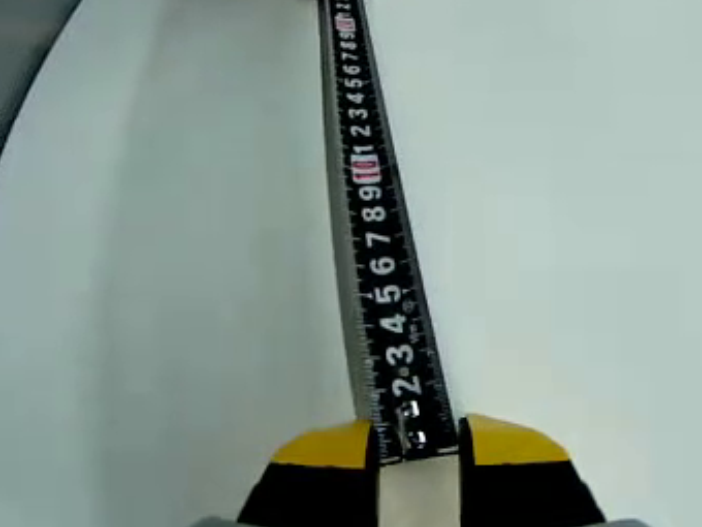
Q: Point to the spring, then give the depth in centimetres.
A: This image doesn't seem to have a spring in it.
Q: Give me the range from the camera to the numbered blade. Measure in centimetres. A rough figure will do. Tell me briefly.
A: The numbered blade is at a depth of 15 cm.
